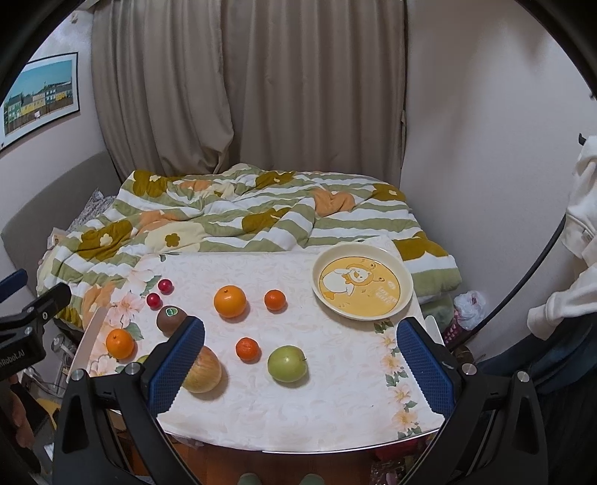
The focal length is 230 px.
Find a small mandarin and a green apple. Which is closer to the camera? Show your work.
Small mandarin: at (247, 349), depth ≈ 31.4 cm
Green apple: at (287, 363), depth ≈ 28.1 cm
Depths: 28.1 < 31.4
Closer to the camera: green apple
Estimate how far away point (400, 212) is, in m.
0.978
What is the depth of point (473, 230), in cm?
72.6
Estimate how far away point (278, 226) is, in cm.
80.4
